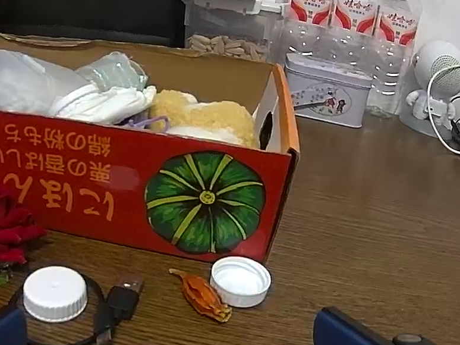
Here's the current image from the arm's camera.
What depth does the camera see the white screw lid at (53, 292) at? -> About 19.4 cm
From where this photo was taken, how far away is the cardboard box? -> About 22.3 cm
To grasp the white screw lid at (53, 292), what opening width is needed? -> About 3.0 cm
